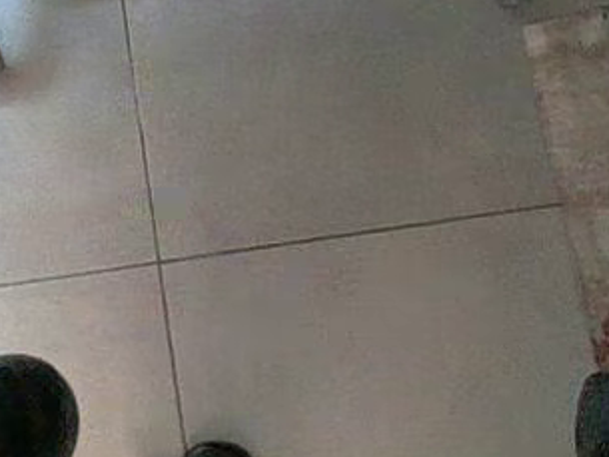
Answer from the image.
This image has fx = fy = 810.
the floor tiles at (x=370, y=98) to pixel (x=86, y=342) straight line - 29.1 cm
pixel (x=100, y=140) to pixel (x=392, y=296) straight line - 25.7 cm
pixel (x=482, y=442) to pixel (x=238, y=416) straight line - 18.9 cm
